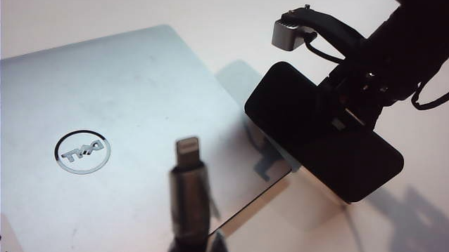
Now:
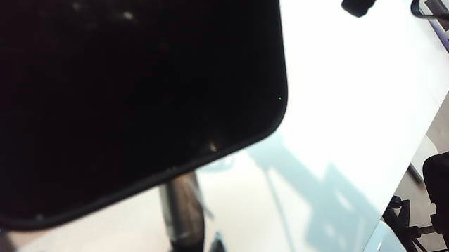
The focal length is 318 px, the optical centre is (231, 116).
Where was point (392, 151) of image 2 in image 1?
out of view
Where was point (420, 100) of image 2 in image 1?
out of view
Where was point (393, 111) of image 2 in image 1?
out of view
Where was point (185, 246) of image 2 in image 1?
on the gripper
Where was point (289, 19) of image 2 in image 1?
hidden
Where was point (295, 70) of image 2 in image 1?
hidden
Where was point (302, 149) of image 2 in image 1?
hidden
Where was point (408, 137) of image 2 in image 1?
out of view
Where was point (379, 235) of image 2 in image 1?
out of view
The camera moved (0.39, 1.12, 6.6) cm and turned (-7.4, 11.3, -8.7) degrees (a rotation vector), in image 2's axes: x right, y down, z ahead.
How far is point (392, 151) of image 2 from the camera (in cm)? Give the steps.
In image 1: out of view, so can't triangulate
Depth by eye ≈ 47.1 cm
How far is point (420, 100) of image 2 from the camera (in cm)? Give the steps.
In image 1: out of view, so can't triangulate
Depth by eye ≈ 62.0 cm
